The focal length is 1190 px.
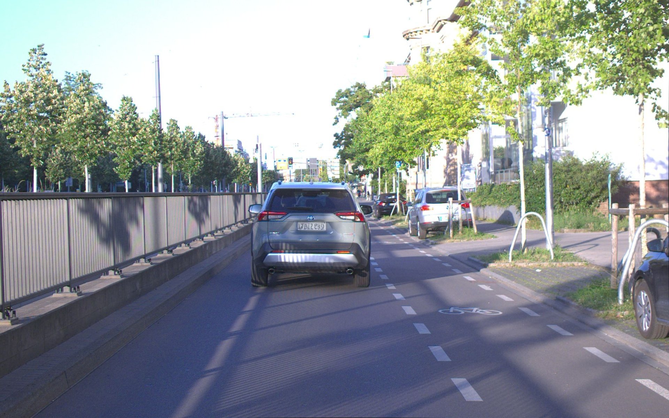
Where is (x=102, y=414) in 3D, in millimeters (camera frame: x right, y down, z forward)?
(-1547, 1404, 8040)

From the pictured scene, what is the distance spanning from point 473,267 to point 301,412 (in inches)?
625

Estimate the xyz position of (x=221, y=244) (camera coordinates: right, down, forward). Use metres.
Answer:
(-2.29, 0.81, 24.72)

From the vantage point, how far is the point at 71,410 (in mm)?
8211

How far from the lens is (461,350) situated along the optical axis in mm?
11466

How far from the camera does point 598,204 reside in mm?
38388

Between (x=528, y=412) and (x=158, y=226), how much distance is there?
976 centimetres

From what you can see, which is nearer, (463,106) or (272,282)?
(272,282)

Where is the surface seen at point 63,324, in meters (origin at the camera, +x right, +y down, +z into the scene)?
(-2.32, 1.03, 10.28)

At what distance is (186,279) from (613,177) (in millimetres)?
23510

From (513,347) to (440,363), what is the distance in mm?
1413

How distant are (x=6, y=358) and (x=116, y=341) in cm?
237

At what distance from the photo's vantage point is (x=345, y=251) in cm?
1722

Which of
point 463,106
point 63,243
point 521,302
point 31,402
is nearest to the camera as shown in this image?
point 31,402

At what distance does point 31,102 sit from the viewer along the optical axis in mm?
39775

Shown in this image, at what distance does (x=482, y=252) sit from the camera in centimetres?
2845

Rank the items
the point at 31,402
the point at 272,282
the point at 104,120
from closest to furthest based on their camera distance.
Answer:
the point at 31,402 → the point at 272,282 → the point at 104,120

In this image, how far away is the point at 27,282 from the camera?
9.78 metres

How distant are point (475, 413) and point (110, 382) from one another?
2992 mm

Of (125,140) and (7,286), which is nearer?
(7,286)

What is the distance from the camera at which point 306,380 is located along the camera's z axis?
948 centimetres

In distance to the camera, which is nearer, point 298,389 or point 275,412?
point 275,412

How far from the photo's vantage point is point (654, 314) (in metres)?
12.1
